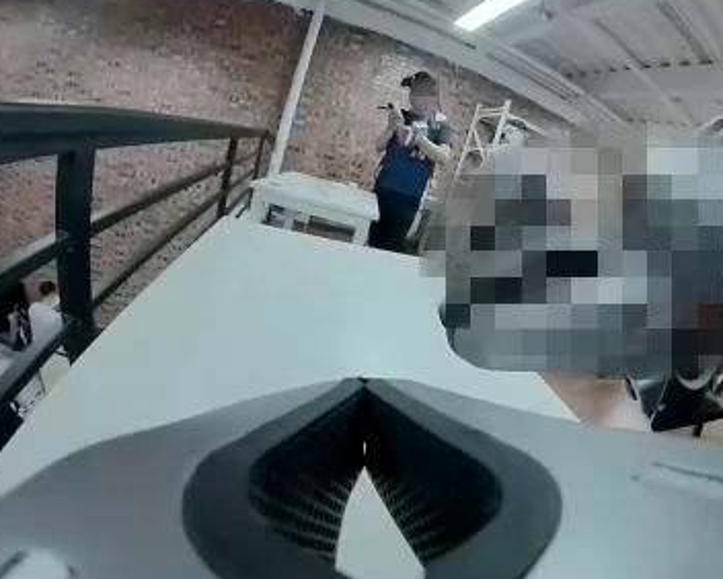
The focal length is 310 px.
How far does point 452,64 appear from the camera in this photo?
9.902 feet

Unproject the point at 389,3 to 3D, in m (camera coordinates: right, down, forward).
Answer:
(0.288, -2.932, 2.368)

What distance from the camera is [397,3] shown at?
93.54 inches

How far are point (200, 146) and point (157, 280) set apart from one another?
3.37 metres

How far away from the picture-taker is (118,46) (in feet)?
7.22

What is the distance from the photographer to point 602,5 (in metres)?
1.32

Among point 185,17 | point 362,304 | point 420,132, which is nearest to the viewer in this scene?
point 362,304

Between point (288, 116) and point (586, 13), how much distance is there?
2.93 meters

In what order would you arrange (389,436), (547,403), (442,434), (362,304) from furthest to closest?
(362,304), (547,403), (389,436), (442,434)

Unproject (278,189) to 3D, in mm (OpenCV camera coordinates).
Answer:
(-371, -433, 1295)

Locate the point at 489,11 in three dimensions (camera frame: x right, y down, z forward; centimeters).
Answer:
(105.0, -218.1, 175.8)

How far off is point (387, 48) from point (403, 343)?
3636mm

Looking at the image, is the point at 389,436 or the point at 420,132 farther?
the point at 420,132

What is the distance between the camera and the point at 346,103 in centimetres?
303.1

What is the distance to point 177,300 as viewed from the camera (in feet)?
1.28

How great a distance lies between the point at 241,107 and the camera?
2.87 meters

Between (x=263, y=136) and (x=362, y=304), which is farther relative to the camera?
(x=263, y=136)

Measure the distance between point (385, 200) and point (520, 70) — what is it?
9.713ft

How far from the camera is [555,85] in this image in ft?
10.14

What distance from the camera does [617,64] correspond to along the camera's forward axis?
8.046 ft

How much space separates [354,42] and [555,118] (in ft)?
9.76

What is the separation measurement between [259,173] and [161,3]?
2276 millimetres

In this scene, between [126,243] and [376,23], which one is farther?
[126,243]
